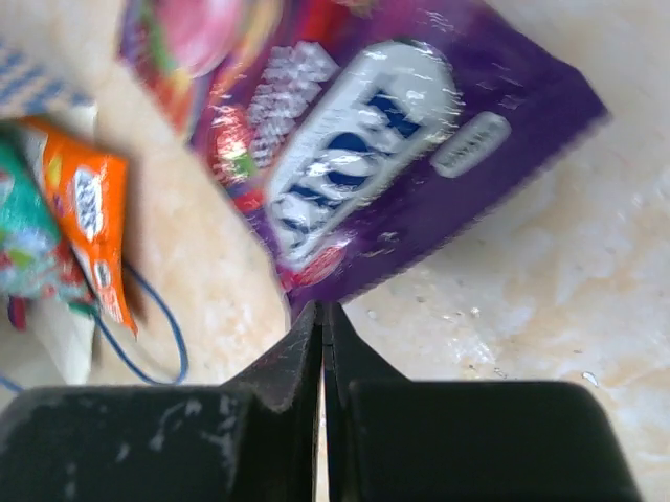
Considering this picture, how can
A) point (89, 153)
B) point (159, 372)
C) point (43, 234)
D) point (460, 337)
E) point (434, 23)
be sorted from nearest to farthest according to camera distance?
point (434, 23)
point (460, 337)
point (89, 153)
point (43, 234)
point (159, 372)

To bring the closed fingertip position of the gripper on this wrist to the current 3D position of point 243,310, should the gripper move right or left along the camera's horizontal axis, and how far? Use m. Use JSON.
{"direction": "left", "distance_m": 0.048}

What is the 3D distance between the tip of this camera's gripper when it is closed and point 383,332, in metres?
0.04

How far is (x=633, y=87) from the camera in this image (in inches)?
4.22

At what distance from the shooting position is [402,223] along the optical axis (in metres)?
0.14

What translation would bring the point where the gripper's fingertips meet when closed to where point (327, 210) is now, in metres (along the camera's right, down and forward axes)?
(0.001, -0.036, 0.000)

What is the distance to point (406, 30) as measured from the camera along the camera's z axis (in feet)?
0.36

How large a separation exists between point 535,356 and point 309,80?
123 mm

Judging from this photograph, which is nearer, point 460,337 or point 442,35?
point 442,35

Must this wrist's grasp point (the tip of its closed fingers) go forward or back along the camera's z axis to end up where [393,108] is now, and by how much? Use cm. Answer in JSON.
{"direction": "back", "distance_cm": 2.9}

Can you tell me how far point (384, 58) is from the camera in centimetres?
11.5

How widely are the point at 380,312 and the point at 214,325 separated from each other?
12.3cm

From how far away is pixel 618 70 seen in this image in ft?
0.35

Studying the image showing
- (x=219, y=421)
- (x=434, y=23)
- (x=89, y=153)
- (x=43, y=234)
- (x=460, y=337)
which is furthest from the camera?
(x=43, y=234)

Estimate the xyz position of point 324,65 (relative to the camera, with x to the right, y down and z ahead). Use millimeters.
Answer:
(-3, -57, 123)

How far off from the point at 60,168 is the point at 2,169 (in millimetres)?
34

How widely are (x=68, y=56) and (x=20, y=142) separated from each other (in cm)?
6.3

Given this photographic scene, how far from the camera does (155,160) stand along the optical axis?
229 millimetres

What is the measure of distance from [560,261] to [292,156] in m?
0.10

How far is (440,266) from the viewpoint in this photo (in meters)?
0.16

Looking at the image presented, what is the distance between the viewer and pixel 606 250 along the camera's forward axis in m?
0.12

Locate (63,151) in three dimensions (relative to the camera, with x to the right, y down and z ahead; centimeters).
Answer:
(-16.3, -6.2, 24.3)

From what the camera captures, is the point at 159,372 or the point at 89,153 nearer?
the point at 89,153

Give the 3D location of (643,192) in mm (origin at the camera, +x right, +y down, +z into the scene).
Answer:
(87, -17, 114)

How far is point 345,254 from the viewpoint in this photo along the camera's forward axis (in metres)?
0.16

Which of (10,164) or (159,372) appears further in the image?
(159,372)

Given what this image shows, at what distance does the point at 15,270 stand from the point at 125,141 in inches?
5.89
